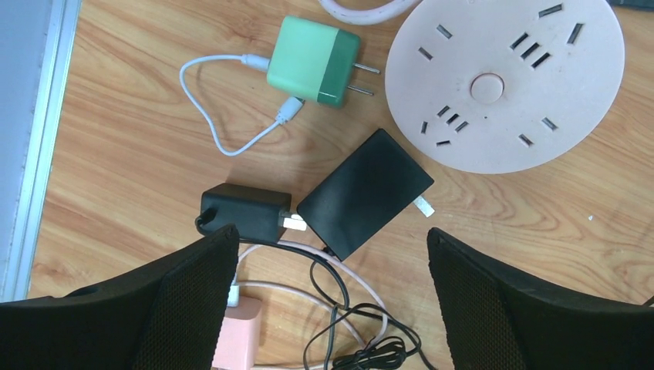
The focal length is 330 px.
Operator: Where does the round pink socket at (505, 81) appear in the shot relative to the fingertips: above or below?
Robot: In the shot, the round pink socket at (505, 81) is above the fingertips.
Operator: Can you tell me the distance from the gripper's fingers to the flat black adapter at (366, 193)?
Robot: Approximately 51 millimeters.
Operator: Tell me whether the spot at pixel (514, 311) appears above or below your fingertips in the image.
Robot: In the image, the spot at pixel (514, 311) is below the fingertips.
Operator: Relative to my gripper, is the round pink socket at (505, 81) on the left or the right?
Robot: Right, I think.
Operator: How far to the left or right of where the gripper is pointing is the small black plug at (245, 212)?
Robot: 52 millimeters to the left.
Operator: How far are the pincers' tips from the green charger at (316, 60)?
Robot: Around 93 millimeters to the green charger at (316, 60).
